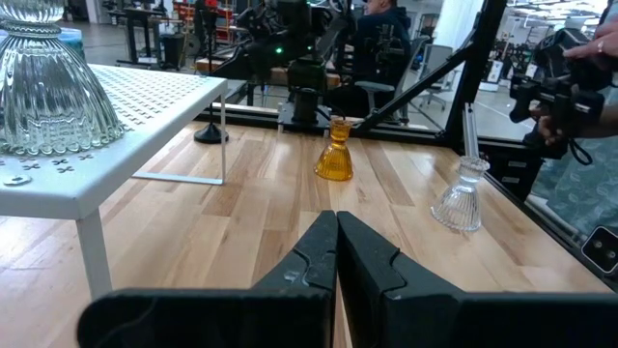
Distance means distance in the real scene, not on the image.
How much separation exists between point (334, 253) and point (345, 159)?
0.48m

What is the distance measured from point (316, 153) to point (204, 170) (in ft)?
0.70

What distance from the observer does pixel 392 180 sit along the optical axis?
21.38 inches

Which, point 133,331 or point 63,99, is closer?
point 133,331

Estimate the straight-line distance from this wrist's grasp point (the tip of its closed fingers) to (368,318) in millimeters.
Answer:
43

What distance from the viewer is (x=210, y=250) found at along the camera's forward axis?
32.7cm

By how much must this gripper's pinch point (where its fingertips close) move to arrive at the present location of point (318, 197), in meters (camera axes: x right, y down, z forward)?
(-0.001, 0.011, 0.338)

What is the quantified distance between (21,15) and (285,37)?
403 millimetres

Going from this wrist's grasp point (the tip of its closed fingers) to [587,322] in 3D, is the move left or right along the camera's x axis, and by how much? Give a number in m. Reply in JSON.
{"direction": "right", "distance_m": 0.021}

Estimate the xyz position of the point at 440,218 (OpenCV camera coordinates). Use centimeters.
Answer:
(18.8, 6.1, 45.3)

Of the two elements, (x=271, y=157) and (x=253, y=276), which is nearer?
(x=253, y=276)

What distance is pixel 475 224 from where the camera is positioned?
437 millimetres

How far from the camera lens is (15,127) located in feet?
0.57

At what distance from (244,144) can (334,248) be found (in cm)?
54.2

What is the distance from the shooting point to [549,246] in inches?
16.11

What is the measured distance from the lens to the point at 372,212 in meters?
0.45

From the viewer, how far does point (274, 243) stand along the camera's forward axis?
34.9cm

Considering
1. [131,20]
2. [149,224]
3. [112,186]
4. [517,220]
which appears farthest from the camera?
[131,20]

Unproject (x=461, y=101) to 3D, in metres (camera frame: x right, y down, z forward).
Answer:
(0.375, -0.187, 0.780)

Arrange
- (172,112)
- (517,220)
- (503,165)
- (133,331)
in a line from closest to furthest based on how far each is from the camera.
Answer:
(133,331), (172,112), (517,220), (503,165)

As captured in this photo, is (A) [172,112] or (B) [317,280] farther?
(A) [172,112]

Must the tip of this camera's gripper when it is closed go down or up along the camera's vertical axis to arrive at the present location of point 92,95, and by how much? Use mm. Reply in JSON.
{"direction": "up", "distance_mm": 70}

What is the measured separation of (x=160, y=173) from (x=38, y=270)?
20.1 centimetres

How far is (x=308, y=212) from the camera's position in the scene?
413 mm

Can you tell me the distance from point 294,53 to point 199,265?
0.39 metres

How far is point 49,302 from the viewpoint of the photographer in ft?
0.83

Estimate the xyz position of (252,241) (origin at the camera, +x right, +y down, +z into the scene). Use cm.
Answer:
(-6.6, 7.2, 34.8)
